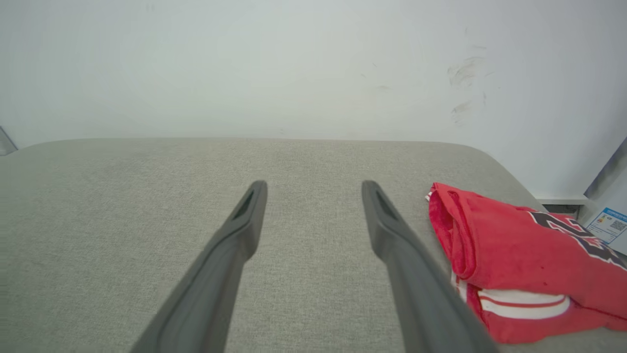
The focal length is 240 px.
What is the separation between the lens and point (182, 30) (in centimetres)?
56.2

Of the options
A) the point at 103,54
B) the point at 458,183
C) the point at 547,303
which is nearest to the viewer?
the point at 547,303

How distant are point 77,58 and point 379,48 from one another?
31.14 inches

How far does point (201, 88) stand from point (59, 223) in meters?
0.44

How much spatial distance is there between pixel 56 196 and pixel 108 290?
23.8 cm

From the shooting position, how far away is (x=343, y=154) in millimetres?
454

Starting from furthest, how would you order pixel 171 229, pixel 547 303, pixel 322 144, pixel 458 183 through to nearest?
pixel 322 144, pixel 458 183, pixel 171 229, pixel 547 303

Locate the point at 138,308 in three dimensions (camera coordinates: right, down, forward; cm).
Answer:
(-16.9, 13.2, 22.6)

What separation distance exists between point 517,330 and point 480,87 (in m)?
0.57

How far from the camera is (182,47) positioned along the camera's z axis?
0.58 metres

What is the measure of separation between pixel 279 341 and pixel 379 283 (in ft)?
0.36

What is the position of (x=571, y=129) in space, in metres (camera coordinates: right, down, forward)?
(0.713, -0.117, 0.624)

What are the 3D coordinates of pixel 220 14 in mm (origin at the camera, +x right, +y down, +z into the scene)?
(-209, -361, 541)

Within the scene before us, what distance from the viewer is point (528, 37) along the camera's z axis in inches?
20.51

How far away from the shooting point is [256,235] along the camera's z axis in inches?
3.53

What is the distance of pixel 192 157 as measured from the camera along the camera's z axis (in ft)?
1.48

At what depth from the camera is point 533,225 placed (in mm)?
260

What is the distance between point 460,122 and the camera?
0.64 m

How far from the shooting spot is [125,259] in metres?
0.27

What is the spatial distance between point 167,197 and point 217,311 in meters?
0.35

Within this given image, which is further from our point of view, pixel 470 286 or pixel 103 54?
pixel 103 54

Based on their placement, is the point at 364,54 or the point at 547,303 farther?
the point at 364,54
